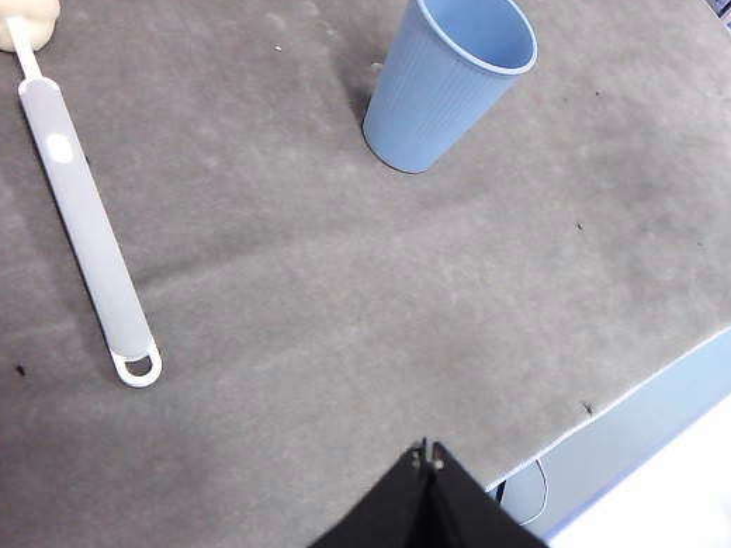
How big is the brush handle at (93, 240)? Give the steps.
Physical size: about 16.3 cm
Endpoints: (35, 79), (146, 384)
Apparent size = sqrt((146 - 35)^2 + (384 - 79)^2) = 325 px
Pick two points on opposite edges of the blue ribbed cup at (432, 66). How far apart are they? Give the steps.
Physical size: about 6.5 cm
Endpoints: (398, 31), (481, 115)
Apparent size = sqrt((481 - 398)^2 + (115 - 31)^2) = 118 px
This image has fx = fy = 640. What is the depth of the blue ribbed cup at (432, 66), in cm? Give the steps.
Depth = focal length * physical size / apparent size = 640 * 6.5 / 118 = 35.3 cm
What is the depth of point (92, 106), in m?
0.350
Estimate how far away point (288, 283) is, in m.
0.359
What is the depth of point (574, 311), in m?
0.464
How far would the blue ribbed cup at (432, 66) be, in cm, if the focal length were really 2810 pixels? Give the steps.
Depth = focal length * physical size / apparent size = 2810 * 6.5 / 118 = 154.8 cm
